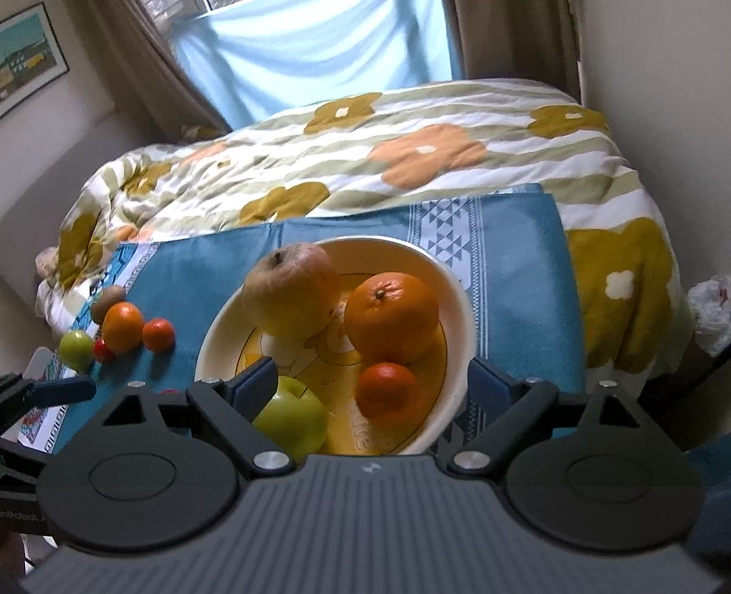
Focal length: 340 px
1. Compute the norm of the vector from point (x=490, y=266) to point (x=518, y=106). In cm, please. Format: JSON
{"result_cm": 83.9}
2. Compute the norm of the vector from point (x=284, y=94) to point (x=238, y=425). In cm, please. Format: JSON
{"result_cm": 173.3}
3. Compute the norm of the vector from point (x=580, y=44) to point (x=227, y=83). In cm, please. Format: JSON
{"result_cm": 162.2}
